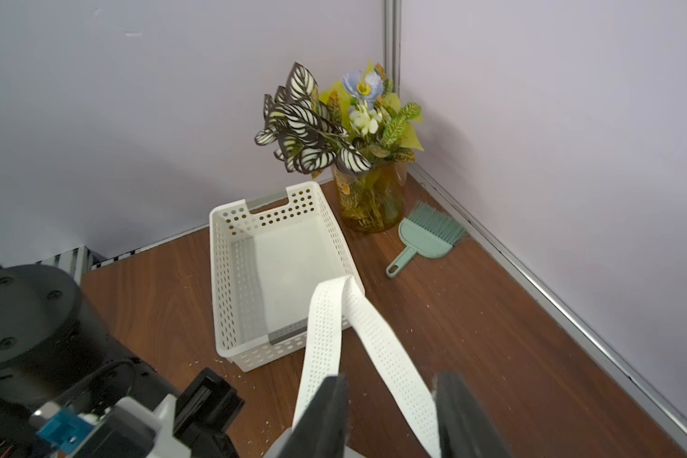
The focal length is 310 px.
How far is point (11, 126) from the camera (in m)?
0.48
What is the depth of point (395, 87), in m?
0.73
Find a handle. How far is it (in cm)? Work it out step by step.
Position in the image: (408, 254)
Endpoints: (387, 275), (414, 248)
Apparent size = √((414 − 387)² + (275 − 248)²) = 38 px
True size ≈ 7.6 cm
Distance = focal length × true size ÷ apparent size = 310 × 7.6 ÷ 38 = 62.0 cm
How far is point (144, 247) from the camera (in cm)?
70.1
